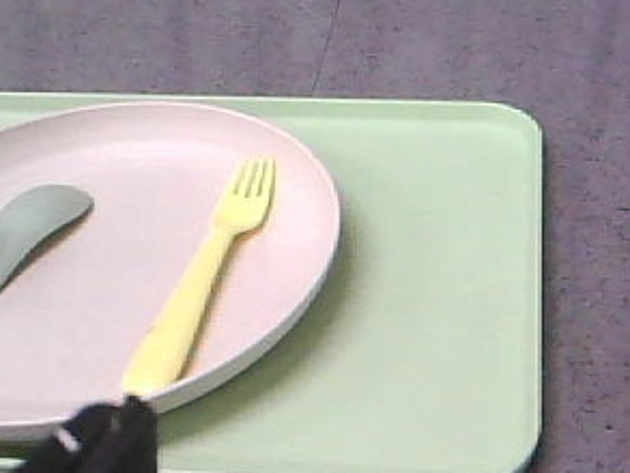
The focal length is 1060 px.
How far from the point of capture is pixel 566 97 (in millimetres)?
600

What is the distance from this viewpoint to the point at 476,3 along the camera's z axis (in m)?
0.707

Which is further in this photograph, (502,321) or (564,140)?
(564,140)

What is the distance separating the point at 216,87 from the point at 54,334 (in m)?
0.225

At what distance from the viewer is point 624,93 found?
1.956 ft

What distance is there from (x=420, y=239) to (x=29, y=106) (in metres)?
0.263

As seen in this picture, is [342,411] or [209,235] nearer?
[342,411]

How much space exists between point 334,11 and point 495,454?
40.0 centimetres

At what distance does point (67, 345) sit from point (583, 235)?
240 mm

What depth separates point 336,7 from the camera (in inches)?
28.27

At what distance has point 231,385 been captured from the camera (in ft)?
1.437

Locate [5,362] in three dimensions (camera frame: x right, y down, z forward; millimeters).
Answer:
(-129, 52, 460)

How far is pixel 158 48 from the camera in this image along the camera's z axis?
0.693m

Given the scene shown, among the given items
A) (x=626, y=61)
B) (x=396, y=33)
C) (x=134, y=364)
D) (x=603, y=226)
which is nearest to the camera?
(x=134, y=364)

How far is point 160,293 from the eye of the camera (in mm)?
487

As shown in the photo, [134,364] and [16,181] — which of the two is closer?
[134,364]

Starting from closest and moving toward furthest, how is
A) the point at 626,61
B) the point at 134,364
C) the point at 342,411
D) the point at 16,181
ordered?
the point at 342,411 < the point at 134,364 < the point at 16,181 < the point at 626,61

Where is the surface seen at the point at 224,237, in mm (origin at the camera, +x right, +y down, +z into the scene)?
(-43, 0, 514)

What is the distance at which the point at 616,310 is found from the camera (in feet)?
1.494

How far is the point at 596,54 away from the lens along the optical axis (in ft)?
2.086

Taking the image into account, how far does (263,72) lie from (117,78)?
0.091 m

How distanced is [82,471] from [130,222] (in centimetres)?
43.8

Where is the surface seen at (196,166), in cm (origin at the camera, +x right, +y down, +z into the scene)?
(-6.1, -3.7, 55.7)
